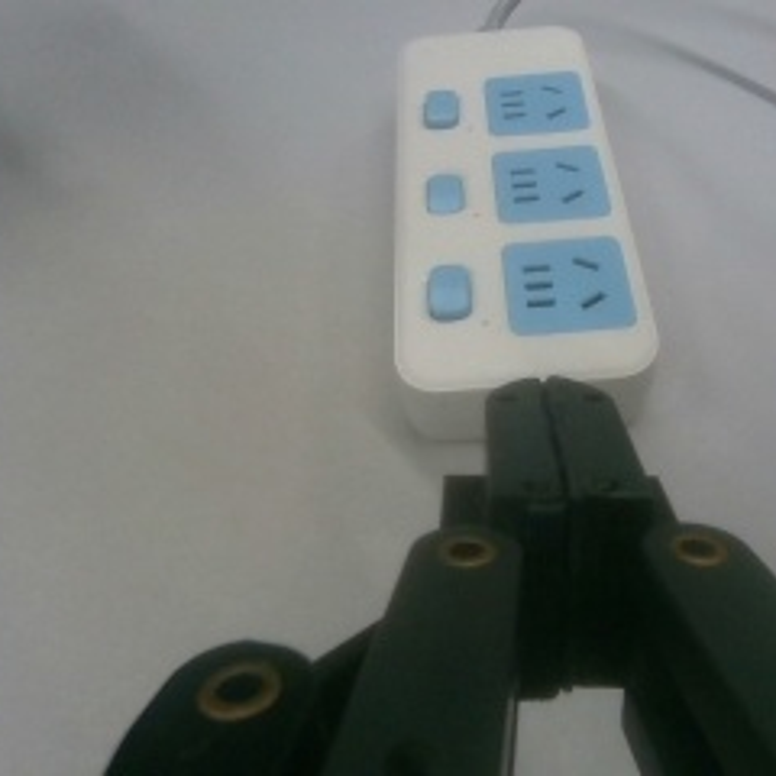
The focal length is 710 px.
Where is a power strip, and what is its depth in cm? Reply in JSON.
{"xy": [522, 295], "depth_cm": 19.6}
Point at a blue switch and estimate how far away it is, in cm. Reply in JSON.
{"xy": [451, 282], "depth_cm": 19.7}
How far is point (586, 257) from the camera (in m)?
0.202
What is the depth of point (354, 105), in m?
0.296
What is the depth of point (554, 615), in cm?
8.0
